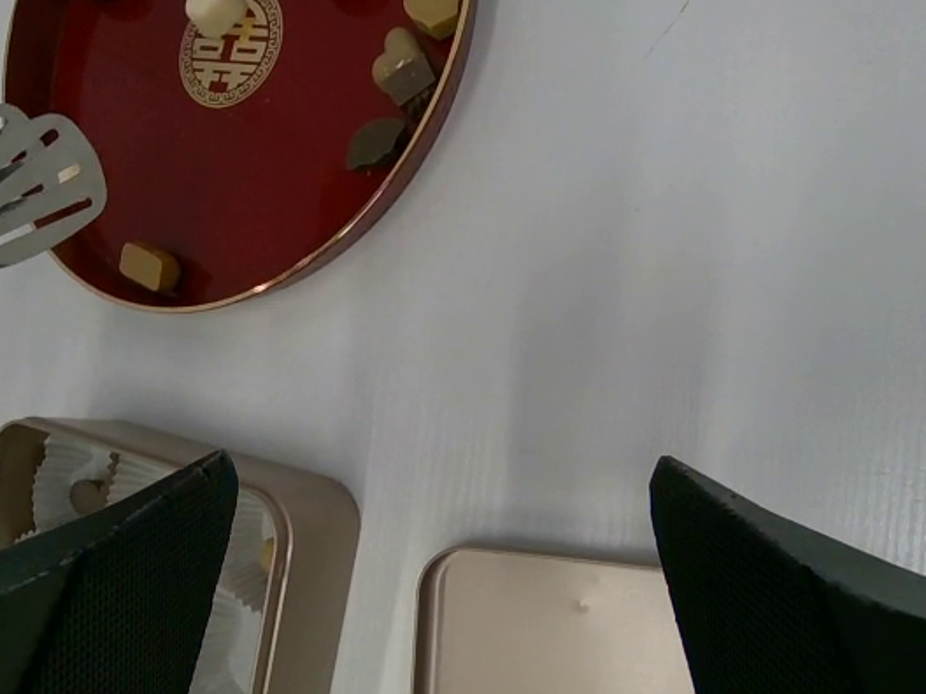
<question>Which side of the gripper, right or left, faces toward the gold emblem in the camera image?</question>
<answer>left</answer>
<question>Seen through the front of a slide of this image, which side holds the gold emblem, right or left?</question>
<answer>left</answer>
